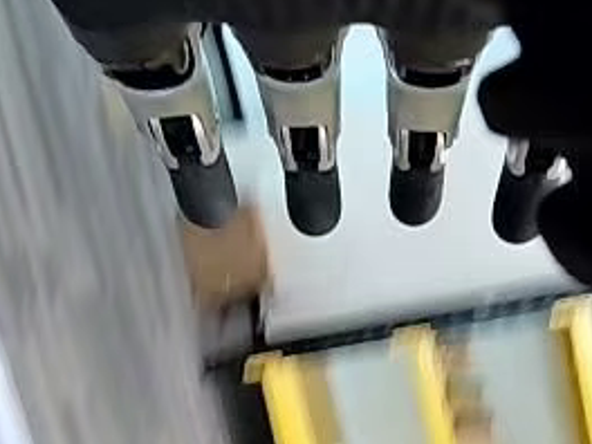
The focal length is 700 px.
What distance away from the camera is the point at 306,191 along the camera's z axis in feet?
0.608

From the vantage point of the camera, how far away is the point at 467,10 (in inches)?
2.94

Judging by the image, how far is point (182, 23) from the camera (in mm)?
109

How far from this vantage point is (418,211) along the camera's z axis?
0.193 m

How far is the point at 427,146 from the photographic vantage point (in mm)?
168

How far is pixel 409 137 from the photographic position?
0.167 metres
